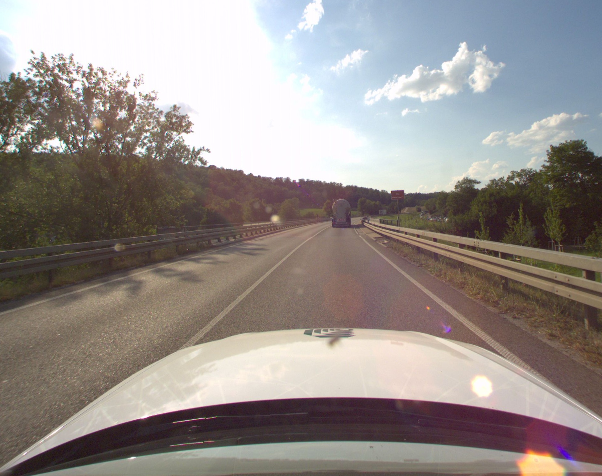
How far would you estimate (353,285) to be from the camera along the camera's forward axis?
648 centimetres

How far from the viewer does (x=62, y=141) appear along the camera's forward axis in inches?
1195

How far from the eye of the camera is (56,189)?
3048 cm

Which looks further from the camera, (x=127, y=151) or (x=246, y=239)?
(x=127, y=151)

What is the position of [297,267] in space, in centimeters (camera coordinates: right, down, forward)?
(-7, 84, 896)

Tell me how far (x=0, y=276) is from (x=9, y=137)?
3388cm

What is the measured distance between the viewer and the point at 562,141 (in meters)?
47.5

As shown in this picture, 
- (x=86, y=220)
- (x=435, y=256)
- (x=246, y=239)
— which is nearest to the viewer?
(x=435, y=256)

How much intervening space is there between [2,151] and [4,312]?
35.8m

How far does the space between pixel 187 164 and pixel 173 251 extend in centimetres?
2620

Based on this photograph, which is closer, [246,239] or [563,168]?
[246,239]

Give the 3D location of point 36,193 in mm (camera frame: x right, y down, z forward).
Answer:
(-25658, -4434, 31512)

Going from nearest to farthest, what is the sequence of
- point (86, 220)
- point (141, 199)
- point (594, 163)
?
1. point (86, 220)
2. point (141, 199)
3. point (594, 163)

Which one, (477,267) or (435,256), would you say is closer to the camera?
(477,267)

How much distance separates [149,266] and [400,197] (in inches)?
621

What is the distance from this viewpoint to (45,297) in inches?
253

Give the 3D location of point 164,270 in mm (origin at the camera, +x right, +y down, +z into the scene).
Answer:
(-3886, 885, 9181)

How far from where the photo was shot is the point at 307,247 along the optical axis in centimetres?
1485

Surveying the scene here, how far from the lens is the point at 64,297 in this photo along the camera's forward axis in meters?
6.34

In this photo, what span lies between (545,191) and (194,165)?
191 ft

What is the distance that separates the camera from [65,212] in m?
26.3

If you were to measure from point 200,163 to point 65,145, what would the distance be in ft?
39.3

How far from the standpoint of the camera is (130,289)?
273 inches
